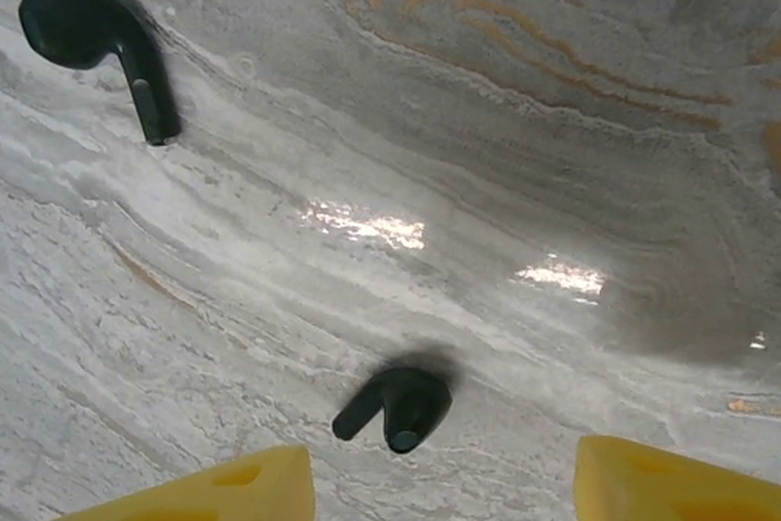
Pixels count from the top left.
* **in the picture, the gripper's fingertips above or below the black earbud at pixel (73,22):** Below.
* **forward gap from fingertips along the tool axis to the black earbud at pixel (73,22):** 4.2 cm.
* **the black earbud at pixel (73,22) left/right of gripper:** Left.
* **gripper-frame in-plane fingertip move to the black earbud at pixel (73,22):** 6.4 cm left, 6.1 cm up.
